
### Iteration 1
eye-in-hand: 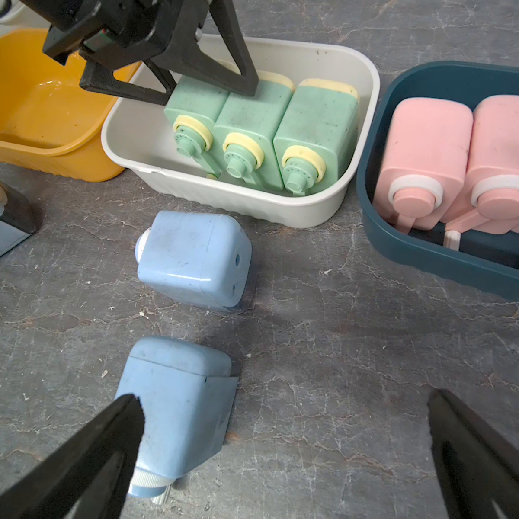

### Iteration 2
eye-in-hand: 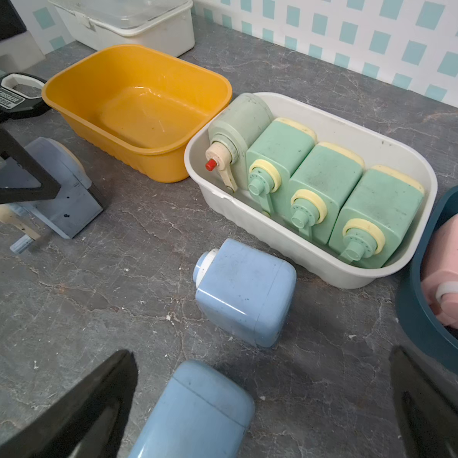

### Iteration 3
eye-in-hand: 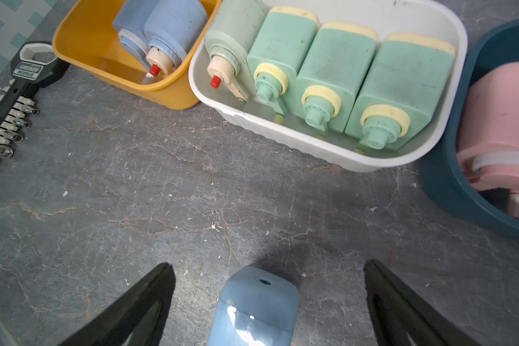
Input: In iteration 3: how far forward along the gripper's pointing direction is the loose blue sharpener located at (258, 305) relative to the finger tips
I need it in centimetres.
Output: 1.3
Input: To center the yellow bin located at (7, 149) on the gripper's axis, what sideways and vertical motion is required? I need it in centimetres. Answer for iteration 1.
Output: left: 28.3, up: 4.3
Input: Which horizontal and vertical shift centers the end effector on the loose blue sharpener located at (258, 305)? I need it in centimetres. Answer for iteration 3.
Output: left: 0.7, down: 4.4
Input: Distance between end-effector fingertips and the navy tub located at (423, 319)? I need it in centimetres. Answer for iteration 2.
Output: 15.8
